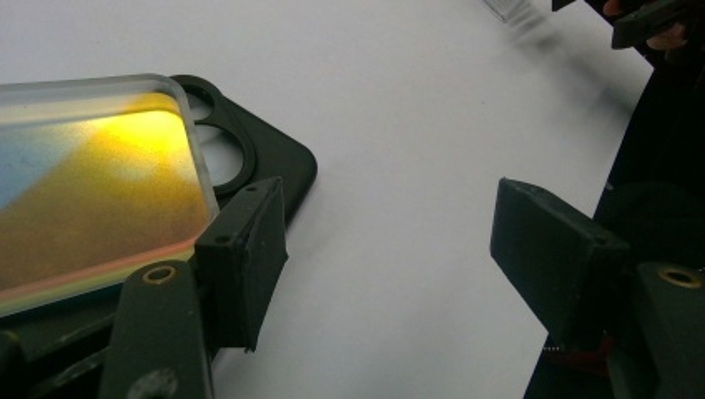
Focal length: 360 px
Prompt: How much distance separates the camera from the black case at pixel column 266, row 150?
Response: ~0.157 m

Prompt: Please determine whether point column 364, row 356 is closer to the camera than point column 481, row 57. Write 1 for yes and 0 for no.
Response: 1

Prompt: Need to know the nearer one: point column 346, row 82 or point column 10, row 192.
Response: point column 10, row 192

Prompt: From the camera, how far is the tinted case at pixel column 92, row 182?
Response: ~0.120 m

